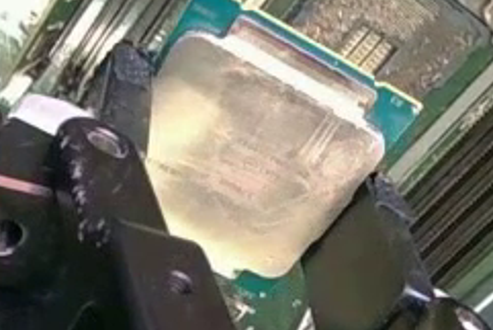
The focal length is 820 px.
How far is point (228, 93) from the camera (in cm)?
13.7
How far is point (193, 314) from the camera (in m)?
0.082
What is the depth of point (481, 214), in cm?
27.0
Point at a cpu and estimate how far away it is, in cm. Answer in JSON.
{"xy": [260, 154], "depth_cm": 14.4}
